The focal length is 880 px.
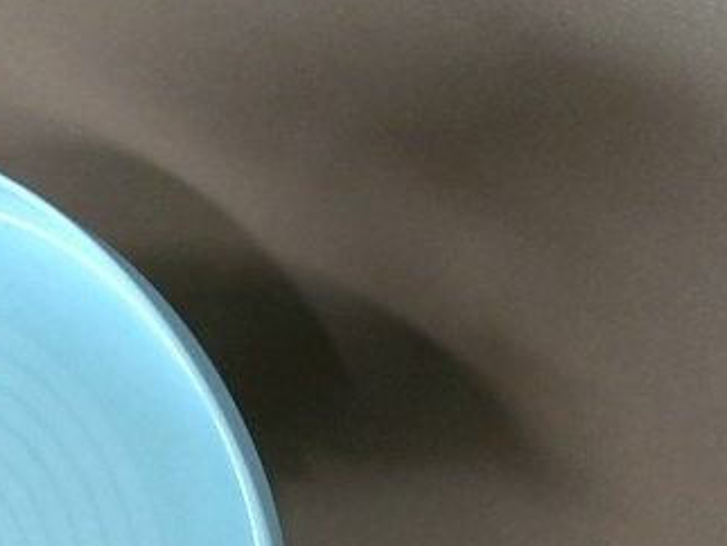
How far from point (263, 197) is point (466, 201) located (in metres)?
0.05

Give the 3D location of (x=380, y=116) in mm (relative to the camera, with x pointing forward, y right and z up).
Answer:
(205, 4, 36)

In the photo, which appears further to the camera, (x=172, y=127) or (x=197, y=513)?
(x=172, y=127)

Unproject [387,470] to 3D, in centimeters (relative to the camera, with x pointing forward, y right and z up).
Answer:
(21.9, 0.6, -5.0)

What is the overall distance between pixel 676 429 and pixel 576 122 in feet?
0.24

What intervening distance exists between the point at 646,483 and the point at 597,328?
0.04 metres

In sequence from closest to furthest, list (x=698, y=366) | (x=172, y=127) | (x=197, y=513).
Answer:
1. (x=197, y=513)
2. (x=698, y=366)
3. (x=172, y=127)

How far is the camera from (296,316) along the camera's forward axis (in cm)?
21.9

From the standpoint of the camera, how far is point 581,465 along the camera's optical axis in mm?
205

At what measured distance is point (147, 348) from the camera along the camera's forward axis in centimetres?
16.9

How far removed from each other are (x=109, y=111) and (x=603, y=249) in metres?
0.13

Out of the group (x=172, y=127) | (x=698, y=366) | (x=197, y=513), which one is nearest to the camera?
(x=197, y=513)

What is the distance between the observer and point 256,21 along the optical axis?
0.685 feet

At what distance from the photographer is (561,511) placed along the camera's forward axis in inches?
8.20

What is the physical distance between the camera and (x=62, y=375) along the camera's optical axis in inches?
6.99

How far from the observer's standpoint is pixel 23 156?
0.23m

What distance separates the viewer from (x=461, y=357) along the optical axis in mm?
209

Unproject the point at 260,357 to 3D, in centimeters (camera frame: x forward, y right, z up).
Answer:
(22.4, -2.6, -2.2)

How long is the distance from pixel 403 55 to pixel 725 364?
0.325 ft

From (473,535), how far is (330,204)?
89mm

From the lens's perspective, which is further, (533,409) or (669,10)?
(533,409)

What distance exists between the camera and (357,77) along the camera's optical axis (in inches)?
8.05

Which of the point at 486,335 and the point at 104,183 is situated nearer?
the point at 486,335
